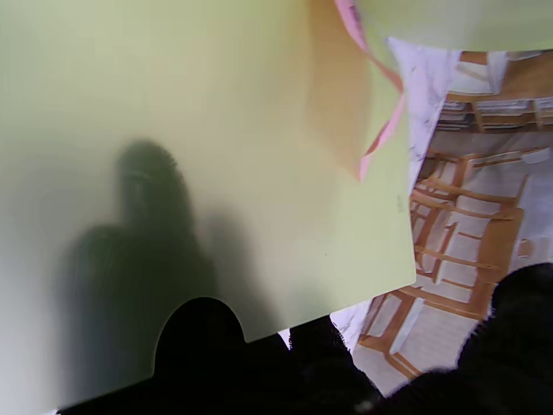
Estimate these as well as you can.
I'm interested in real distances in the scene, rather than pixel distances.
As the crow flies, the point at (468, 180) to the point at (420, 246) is 8.4 in.
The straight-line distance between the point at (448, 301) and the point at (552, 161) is 14.7 in.
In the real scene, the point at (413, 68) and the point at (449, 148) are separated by 19.0 in, point to point.
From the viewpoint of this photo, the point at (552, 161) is 25.9 in away.
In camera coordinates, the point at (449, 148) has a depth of 32.2 in.
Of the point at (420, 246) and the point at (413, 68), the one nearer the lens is the point at (413, 68).
